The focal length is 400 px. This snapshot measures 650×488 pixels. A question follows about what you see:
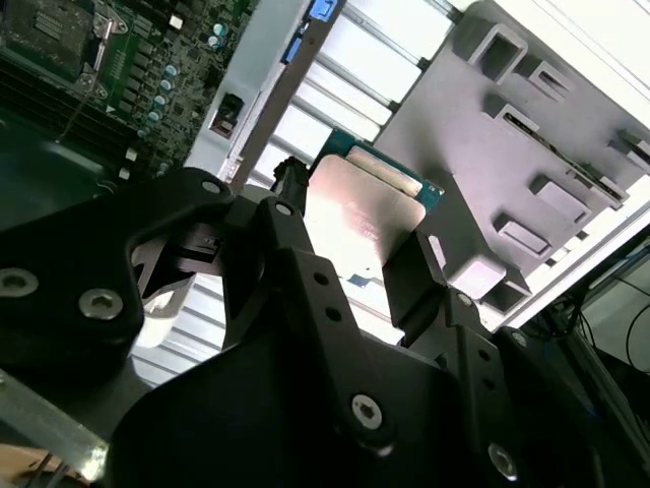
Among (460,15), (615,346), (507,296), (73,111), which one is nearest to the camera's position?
(460,15)

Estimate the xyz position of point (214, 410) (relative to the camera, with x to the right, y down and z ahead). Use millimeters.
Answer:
(-17, 26, 62)

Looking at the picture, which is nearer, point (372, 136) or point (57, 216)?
point (57, 216)

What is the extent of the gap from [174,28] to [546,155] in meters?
0.321

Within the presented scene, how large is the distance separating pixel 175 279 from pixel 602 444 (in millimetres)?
106

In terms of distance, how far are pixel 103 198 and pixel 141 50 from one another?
10.60 inches

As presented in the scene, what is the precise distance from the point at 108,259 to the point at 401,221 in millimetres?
103

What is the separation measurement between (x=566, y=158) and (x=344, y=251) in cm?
28.1

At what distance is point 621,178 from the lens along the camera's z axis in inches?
14.03

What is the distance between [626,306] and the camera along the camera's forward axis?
1332mm

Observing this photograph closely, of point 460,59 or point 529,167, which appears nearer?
point 460,59

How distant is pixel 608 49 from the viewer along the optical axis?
0.305m

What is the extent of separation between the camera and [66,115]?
33.2cm

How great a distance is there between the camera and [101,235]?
0.077 m

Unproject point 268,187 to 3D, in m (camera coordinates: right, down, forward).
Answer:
(-0.052, -0.051, 0.383)

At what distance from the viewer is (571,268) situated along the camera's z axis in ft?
1.382

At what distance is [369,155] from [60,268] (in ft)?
0.327

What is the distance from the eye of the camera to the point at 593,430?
0.089m

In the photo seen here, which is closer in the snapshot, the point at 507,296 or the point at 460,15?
the point at 460,15

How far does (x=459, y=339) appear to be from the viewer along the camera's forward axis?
9.9cm

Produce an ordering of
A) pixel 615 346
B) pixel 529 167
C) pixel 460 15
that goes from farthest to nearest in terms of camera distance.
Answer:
pixel 615 346 > pixel 529 167 > pixel 460 15

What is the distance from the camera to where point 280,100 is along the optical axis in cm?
32.1

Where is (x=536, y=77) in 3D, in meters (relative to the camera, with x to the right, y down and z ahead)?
(0.157, -0.120, 0.293)
